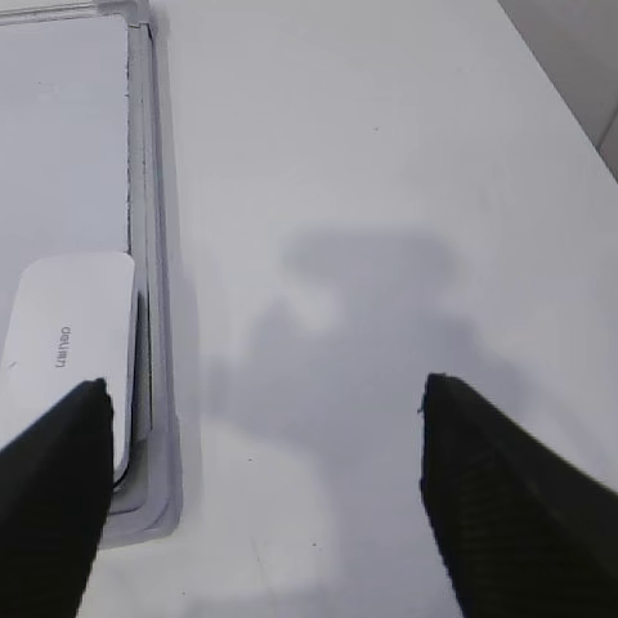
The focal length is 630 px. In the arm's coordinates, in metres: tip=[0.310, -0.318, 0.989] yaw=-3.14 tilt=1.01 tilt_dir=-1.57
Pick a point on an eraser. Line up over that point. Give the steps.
Eraser: pixel (62, 361)
Going straight down, the gripper lands at: (262, 583)
Error right in the image: about -0.095 m
Error up in the image: about 0.095 m
Image right, in the arm's axes = (cos(yaw), sin(yaw)) = (cos(-3.14), sin(-3.14)) = (-1.000, -0.002)
Image up, in the arm's axes = (-sin(yaw), cos(yaw)) = (0.002, -1.000)
Move = error right * image right + error up * image up = -0.095 * (-1.000, -0.002) + 0.095 * (0.002, -1.000) = (0.095, -0.095) m
Goal = tip + move = (0.310, -0.318) + (0.095, -0.095) = (0.405, -0.413) m
Length of the move = sqrt(0.095^2 + (-0.095)^2) = 0.134 m
Lined up before the move (within 0.02 m)? 0.134 >= 0.02, so no
